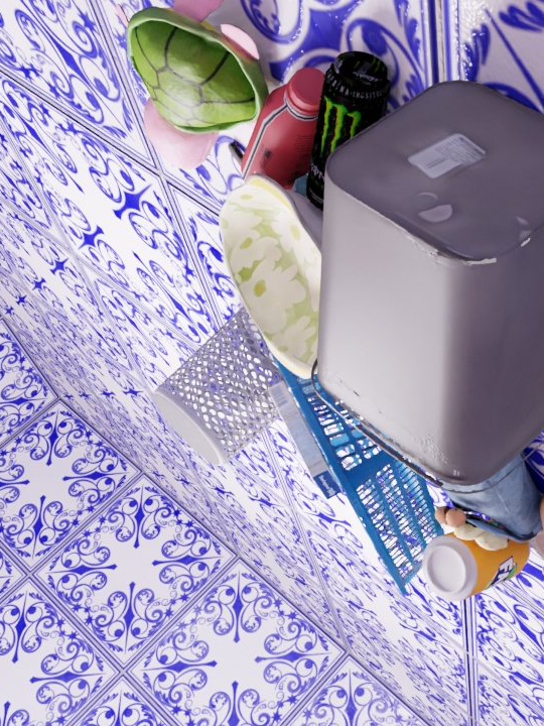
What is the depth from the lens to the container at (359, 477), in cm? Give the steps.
Opposite edges: (279, 364), (419, 571)
Actual size across the line of sight ~ 29.8 cm
Size in the image = sqrt((419 - 279)**2 + (571 - 364)**2) = 250 px
Focal length ~ 920 px
Depth = focal length * actual size / size in the image = 920 * 29.8 / 250 = 109.7 cm
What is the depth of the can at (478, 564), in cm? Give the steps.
Opposite edges: (432, 587), (528, 543)
Actual size across the line of sight ~ 13.0 cm
Size in the image = sqrt((528 - 432)**2 + (587 - 543)**2) = 106 px
Depth = focal length * actual size / size in the image = 920 * 13.0 / 106 = 112.8 cm
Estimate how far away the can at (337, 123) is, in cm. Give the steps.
Opposite edges: (347, 51), (320, 209)
Actual size across the line of sight ~ 13.2 cm
Size in the image = sqrt((347 - 320)**2 + (209 - 51)**2) = 160 px
Depth = focal length * actual size / size in the image = 920 * 13.2 / 160 = 75.9 cm
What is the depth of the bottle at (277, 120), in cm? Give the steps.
Opposite edges: (308, 67), (280, 186)
Actual size across the line of sight ~ 11.1 cm
Size in the image = sqrt((308 - 280)**2 + (186 - 67)**2) = 122 px
Depth = focal length * actual size / size in the image = 920 * 11.1 / 122 = 83.7 cm
